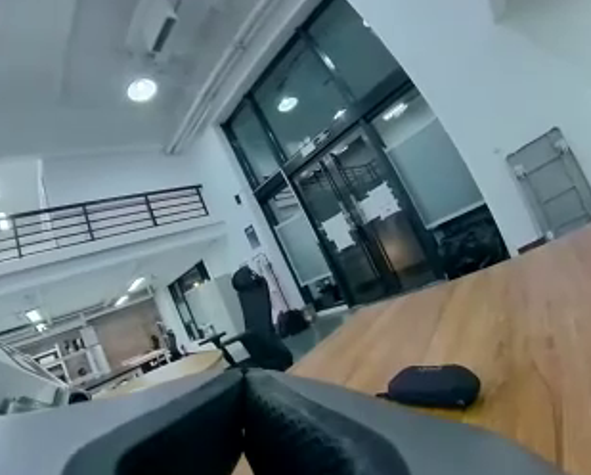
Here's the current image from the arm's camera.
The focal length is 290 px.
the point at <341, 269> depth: 4.59 meters
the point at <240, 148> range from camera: 5.23 meters
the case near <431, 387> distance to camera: 0.42 meters
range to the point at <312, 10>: 3.63 meters
